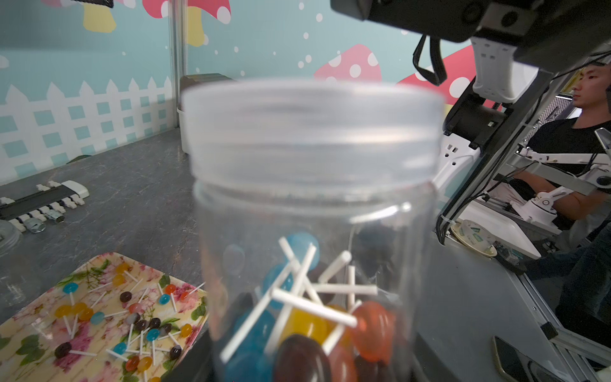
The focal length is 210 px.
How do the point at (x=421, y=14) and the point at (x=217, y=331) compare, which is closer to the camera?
point at (x=217, y=331)
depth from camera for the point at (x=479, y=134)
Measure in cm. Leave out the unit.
36.4
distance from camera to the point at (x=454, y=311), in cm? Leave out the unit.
48.8
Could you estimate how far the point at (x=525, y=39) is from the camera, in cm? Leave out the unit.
10.1
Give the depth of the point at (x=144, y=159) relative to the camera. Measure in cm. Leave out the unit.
59.7
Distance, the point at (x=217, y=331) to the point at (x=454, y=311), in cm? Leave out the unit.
59.9
